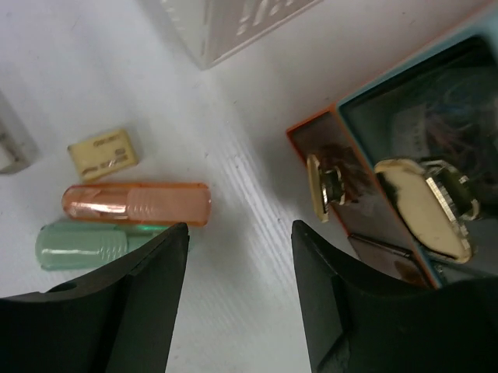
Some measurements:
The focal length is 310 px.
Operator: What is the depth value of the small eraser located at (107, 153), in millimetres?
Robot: I'd say 175 mm.
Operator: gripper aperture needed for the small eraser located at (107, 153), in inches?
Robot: About 0.9 in, judging by the image.
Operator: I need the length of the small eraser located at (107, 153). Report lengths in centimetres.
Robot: close to 3.3 cm
